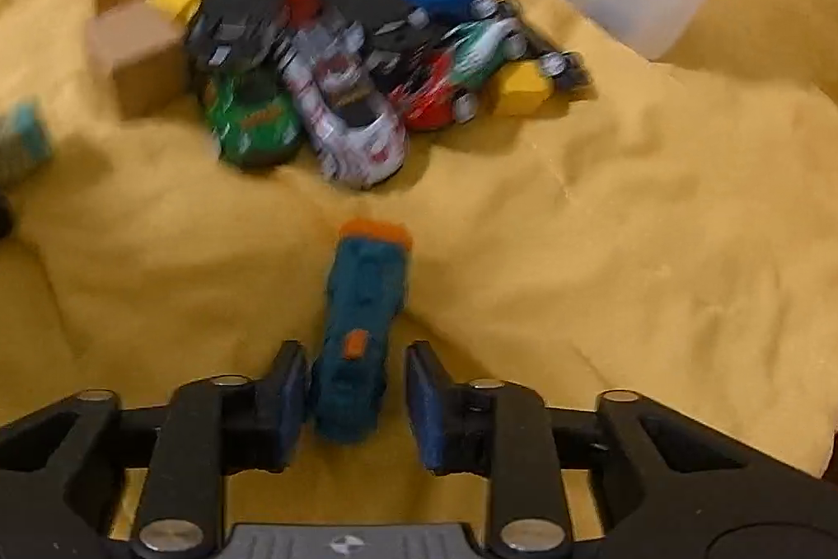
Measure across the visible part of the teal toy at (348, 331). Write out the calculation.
True size ≈ 1.6 cm
Edge pixels: (324, 327), (390, 338)
Size in pixels = √((390 - 324)² + (338 - 327)²) = 67 px
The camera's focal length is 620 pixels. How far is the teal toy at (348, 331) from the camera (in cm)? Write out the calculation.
Distance from the camera = focal length × true size / size in pixels = 620 × 1.6 / 67 = 14.8 cm
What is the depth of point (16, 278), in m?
0.178
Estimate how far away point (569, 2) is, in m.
0.282
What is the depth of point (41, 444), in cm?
7.4
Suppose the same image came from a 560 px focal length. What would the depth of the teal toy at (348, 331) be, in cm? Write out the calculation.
Distance from the camera = focal length × true size / size in pixels = 560 × 1.6 / 67 = 13.4 cm
